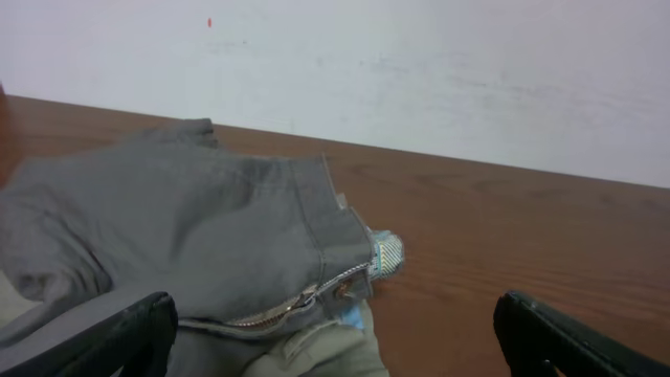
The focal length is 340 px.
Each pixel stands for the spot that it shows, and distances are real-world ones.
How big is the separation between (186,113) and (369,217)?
0.393 m

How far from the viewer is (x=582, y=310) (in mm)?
346

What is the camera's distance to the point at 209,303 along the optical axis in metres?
0.176

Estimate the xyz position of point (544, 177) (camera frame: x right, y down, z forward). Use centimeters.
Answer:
(38.6, -2.1, 62.9)

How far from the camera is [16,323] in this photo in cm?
17.7

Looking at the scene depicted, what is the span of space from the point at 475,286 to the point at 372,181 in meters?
0.216

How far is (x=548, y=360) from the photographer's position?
7.6 cm

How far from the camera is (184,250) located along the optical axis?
0.904 feet

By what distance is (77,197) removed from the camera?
0.262m

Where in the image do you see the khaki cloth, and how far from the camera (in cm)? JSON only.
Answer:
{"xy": [313, 355], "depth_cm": 21.6}

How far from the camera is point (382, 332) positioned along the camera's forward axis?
28.8 cm

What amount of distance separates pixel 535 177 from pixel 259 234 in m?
0.542

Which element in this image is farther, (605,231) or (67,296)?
(605,231)

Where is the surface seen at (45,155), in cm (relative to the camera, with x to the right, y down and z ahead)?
(-38.3, -4.4, 44.1)

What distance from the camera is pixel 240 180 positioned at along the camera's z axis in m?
0.321

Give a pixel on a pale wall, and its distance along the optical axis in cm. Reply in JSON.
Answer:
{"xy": [420, 72], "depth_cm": 56.8}

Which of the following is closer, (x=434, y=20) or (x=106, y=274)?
(x=106, y=274)

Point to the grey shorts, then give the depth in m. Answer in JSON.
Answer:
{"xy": [179, 241], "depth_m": 0.276}

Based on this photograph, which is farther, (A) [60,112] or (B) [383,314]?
(A) [60,112]

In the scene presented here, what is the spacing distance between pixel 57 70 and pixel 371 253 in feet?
2.142
